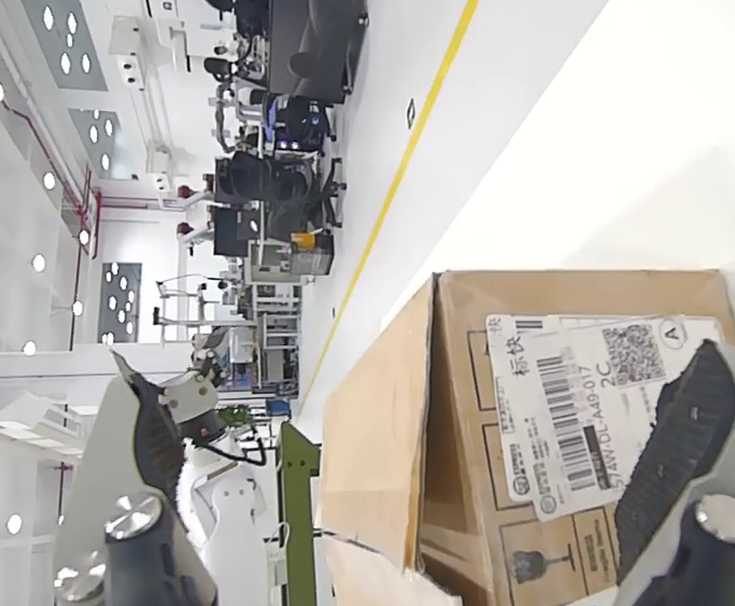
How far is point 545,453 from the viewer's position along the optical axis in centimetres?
19.4

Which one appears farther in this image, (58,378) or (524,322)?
(58,378)

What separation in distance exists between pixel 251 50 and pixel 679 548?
4.166m

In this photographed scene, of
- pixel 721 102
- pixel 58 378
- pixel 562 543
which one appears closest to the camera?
pixel 562 543

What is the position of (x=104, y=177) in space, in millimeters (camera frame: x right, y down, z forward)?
(-3617, -1700, 7491)

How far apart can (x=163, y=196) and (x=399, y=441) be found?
773.6 centimetres

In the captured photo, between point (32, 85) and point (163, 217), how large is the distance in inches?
81.97

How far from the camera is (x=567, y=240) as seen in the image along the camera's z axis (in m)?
0.374

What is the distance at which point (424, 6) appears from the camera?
2.496 meters

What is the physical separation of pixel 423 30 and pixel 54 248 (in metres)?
6.537

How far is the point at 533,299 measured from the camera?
212 millimetres

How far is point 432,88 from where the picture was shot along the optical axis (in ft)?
7.914

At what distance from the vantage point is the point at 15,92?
6.466 meters

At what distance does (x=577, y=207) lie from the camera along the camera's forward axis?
0.364 meters

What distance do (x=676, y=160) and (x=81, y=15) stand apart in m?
7.697

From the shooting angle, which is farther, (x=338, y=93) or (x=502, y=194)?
(x=338, y=93)

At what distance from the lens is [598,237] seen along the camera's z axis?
0.339m

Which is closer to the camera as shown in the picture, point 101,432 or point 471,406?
point 101,432

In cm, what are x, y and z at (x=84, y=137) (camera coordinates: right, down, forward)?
(-376.3, -217.1, 726.4)

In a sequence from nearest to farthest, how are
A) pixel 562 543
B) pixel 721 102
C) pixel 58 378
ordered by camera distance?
pixel 562 543 → pixel 721 102 → pixel 58 378

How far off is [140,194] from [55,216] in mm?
1125

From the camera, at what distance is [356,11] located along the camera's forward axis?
12.050 feet

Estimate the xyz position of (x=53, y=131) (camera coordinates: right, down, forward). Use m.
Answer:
(-4.073, -2.190, 7.095)
